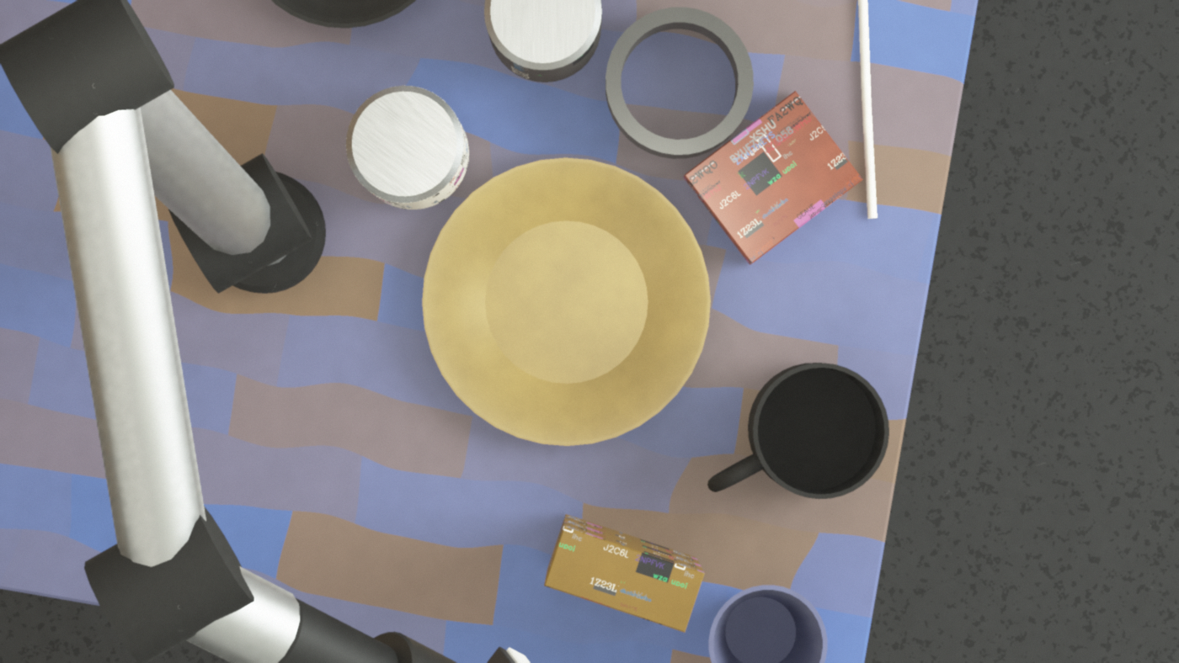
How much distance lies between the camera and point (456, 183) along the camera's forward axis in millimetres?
2316

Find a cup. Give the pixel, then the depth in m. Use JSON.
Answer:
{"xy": [768, 628], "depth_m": 2.352}

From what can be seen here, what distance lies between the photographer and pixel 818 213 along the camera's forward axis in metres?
2.330

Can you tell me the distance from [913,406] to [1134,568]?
0.757 ft

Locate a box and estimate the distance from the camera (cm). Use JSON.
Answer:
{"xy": [772, 177], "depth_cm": 233.0}

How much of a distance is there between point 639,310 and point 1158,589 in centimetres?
83.0

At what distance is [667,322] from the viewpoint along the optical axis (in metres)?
2.347

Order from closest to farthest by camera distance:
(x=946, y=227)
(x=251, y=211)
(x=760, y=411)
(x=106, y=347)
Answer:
(x=106, y=347)
(x=251, y=211)
(x=760, y=411)
(x=946, y=227)

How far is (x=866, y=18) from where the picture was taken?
7.719 ft

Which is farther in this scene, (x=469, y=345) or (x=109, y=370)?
(x=469, y=345)

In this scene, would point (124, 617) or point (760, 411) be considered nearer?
point (124, 617)

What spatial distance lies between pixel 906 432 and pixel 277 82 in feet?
2.777

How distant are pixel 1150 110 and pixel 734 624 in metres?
0.853

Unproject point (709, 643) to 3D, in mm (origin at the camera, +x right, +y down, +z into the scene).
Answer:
(76, 196, 2253)

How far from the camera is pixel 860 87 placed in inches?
92.84

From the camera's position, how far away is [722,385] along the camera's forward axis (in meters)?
2.357

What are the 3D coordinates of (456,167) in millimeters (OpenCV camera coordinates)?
(-83, -103, 2251)

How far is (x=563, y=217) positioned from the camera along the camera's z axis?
2352 millimetres

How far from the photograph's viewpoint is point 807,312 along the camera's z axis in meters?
2.357
